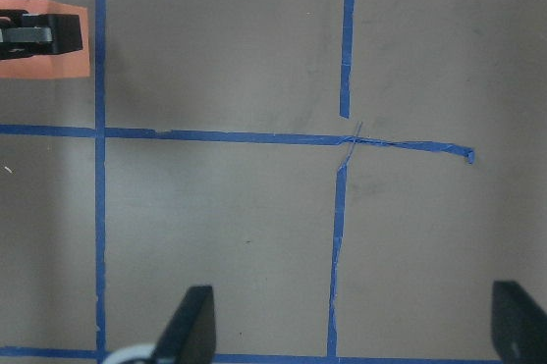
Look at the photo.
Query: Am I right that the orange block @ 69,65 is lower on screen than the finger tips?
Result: no
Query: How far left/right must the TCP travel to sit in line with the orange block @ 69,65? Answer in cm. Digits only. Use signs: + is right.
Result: -23.3
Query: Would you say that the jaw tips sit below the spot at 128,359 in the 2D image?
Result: no
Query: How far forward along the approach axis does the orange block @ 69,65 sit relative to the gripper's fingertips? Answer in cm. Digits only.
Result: 25.2
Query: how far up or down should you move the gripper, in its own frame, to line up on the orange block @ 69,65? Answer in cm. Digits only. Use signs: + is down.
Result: -8.9
